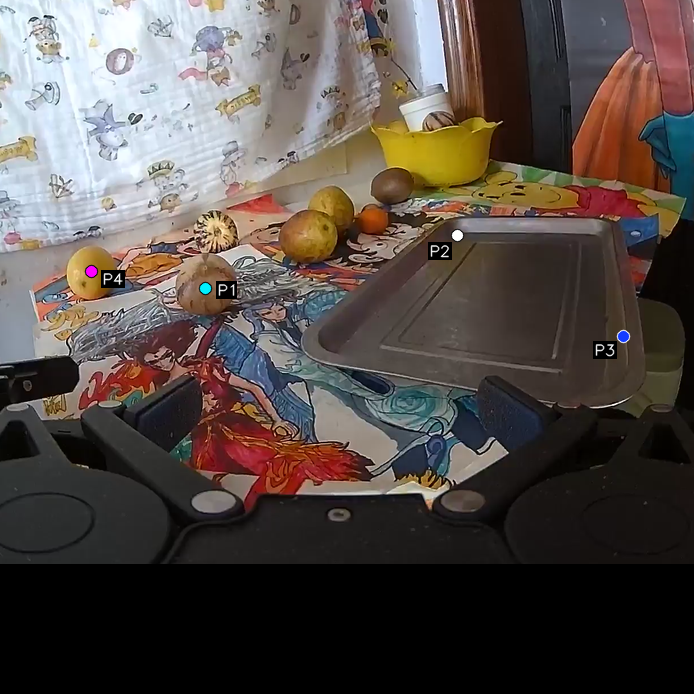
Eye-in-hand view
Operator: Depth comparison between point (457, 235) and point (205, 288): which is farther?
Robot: point (457, 235)
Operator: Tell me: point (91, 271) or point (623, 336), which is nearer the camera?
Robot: point (623, 336)
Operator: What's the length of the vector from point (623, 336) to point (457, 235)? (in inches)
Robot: 10.0 in
